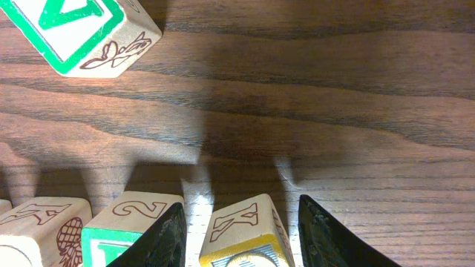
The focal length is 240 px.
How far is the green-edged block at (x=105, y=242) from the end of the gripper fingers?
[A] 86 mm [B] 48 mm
[B]

